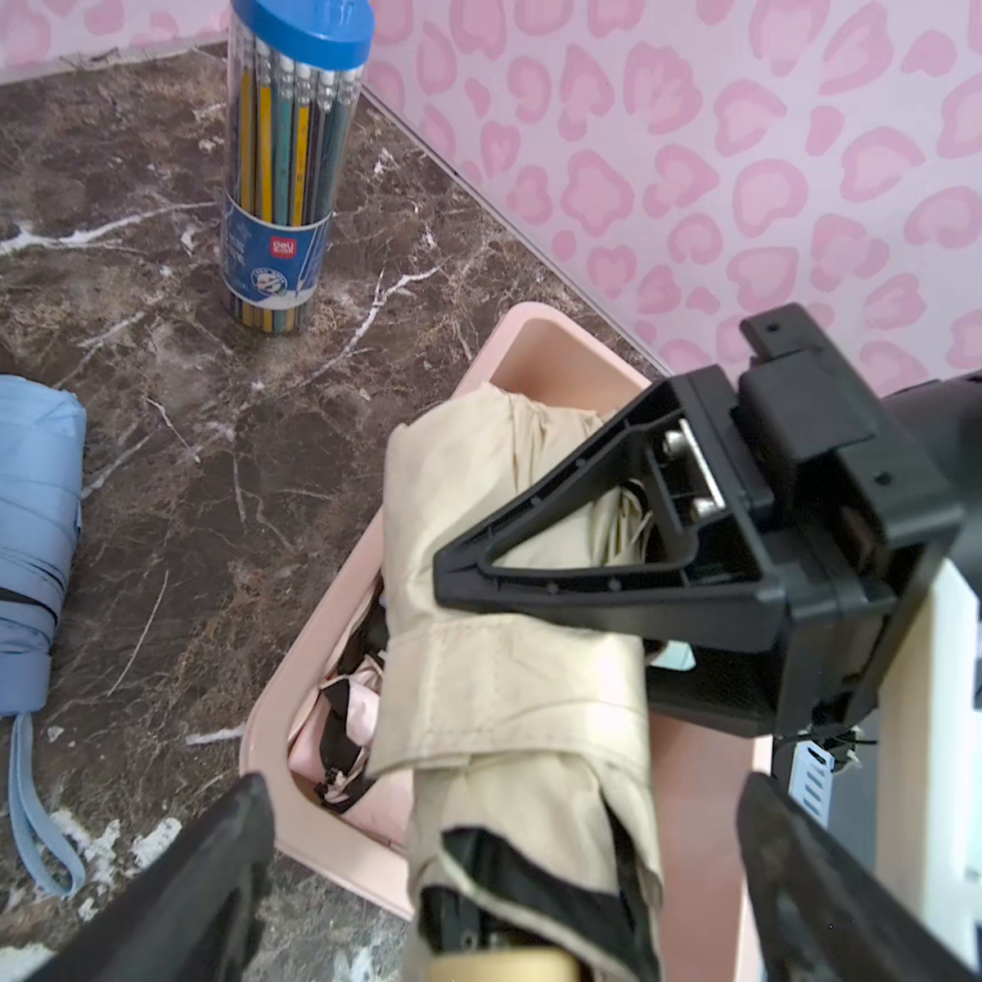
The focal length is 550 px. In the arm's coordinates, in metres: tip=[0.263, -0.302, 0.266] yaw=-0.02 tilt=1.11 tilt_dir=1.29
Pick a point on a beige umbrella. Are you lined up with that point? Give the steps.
Beige umbrella: pixel (502, 679)
Spot straight below the gripper: (474, 807)
Error right in the picture ≈ 0.007 m
Error up in the picture ≈ 0.024 m
Picture right, in the arm's axes = (cos(yaw), sin(yaw)) = (cos(-0.02), sin(-0.02)) = (1.000, -0.020)
Picture up, in the arm's axes = (-sin(yaw), cos(yaw)) = (0.020, 1.000)
Move = error right × picture right + error up × picture up = 0.007 × (1.000, -0.020) + 0.024 × (0.020, 1.000) = (0.007, 0.024) m
New position = tip + move = (0.263, -0.302) + (0.007, 0.024) = (0.270, -0.278) m
Length of the move = √(0.007² + 0.024²) = 0.025 m
Lined up (within 0.02 m)? 0.025 ≥ 0.02, so no
